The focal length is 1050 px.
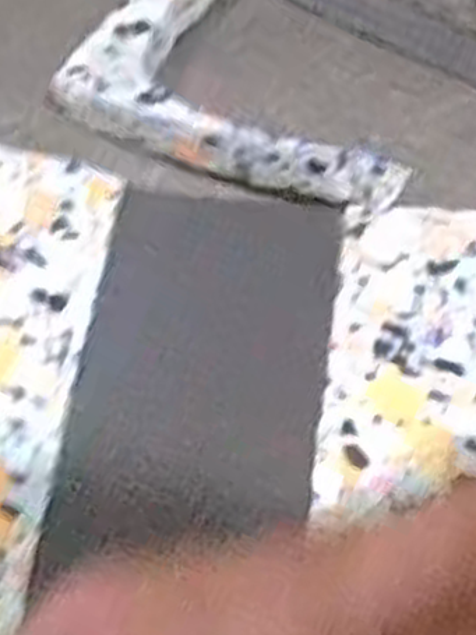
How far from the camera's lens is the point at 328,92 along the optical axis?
2.442 ft

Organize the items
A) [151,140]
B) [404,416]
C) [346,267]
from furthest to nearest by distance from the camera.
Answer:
[151,140]
[346,267]
[404,416]

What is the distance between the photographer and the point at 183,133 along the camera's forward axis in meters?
0.674

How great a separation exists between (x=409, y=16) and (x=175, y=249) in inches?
11.38

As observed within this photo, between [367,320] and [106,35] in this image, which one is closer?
[367,320]

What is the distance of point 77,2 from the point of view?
779 millimetres

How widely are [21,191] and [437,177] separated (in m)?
0.265

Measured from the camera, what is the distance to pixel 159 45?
2.440 ft

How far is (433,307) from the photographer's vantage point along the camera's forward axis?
22.82 inches

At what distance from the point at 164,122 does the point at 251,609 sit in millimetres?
473

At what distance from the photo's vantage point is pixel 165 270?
1.949 ft

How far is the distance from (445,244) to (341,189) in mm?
75

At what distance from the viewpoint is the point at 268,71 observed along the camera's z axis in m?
0.756

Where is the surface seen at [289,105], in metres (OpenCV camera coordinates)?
(0.036, -0.144, 0.743)

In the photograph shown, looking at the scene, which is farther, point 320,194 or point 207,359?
point 320,194

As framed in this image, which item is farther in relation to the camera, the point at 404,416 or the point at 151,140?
the point at 151,140

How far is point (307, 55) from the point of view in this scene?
763mm

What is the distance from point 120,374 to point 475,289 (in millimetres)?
200

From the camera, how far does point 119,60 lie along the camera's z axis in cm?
71.0

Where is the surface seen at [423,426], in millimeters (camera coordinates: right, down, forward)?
(97, 57, 541)

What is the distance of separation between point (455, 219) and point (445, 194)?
0.087 meters

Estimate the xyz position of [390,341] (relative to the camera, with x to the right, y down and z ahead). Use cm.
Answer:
(8.3, 1.3, 57.1)

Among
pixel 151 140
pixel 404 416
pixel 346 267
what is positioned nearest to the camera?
pixel 404 416
